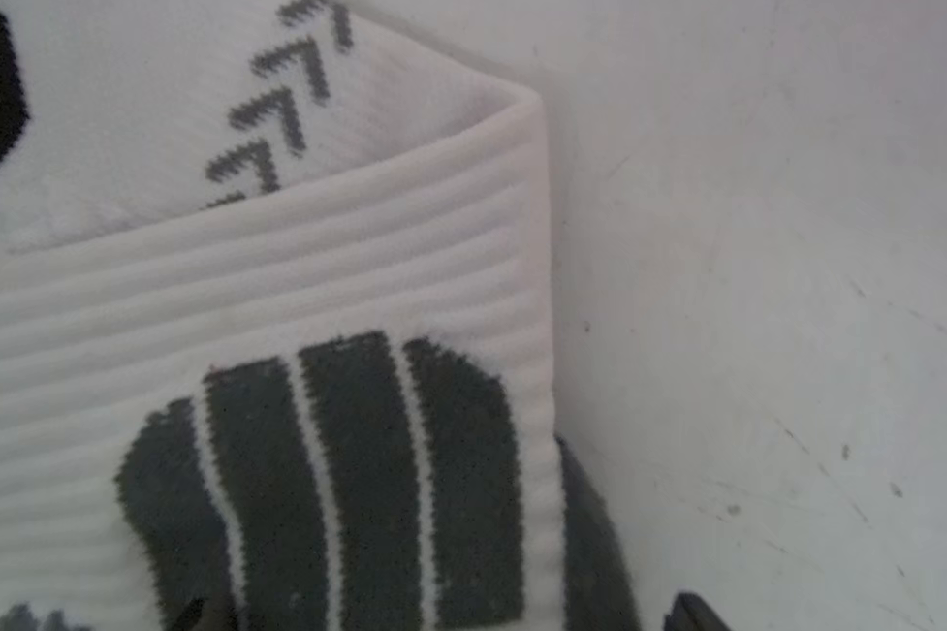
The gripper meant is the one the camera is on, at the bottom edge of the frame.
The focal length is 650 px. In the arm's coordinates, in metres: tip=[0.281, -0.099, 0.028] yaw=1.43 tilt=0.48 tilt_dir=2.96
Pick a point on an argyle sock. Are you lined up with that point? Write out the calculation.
Argyle sock: at (103, 240)
Spot straight below the gripper: (422, 604)
Error right in the picture ≈ -0.049 m
Error up in the picture ≈ 0.052 m
Picture right, in the arm's axes = (cos(yaw), sin(yaw)) = (cos(1.43), sin(1.43)) = (0.140, 0.990)
Picture up, in the arm's axes = (-sin(yaw), cos(yaw)) = (-0.990, 0.140)
Move = error right × picture right + error up × picture up = -0.049 × (0.140, 0.990) + 0.052 × (-0.990, 0.140) = (-0.058, -0.041) m
Target = tip + move = (0.281, -0.099) + (-0.058, -0.041) = (0.223, -0.140) m
Length of the move = √((-0.058)² + (-0.041)²) = 0.071 m
Lined up (within 0.02 m)? 0.071 ≥ 0.02, so no
